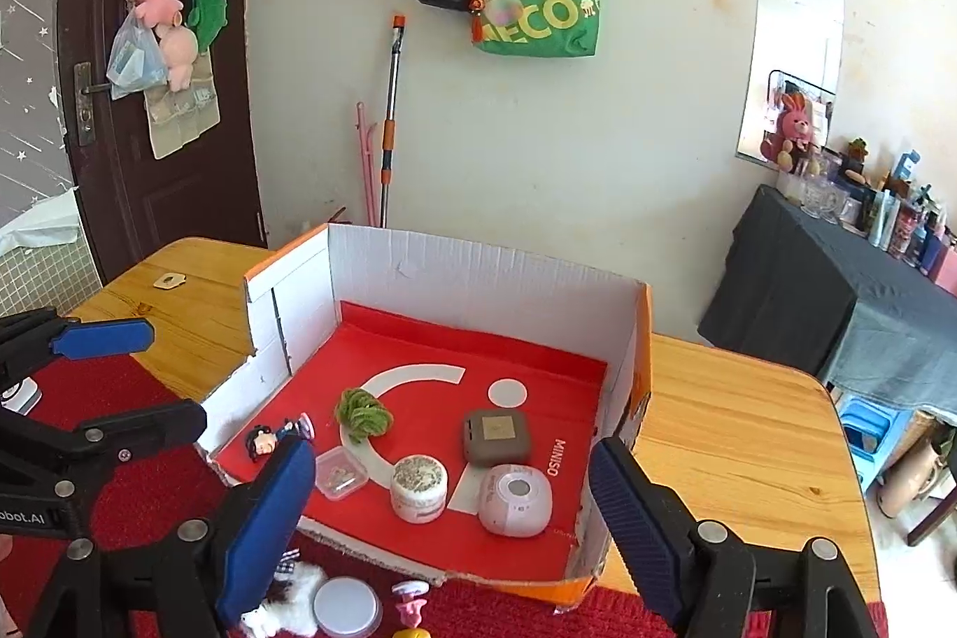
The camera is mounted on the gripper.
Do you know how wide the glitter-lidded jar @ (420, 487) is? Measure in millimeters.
The glitter-lidded jar @ (420, 487): about 34mm.
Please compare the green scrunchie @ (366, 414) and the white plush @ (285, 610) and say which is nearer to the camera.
the white plush
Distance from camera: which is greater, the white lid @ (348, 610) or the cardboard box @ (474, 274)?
Farther: the cardboard box
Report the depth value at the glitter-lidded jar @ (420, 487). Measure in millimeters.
243mm from the camera.
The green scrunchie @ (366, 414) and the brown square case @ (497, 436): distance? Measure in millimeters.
Roughly 93mm.
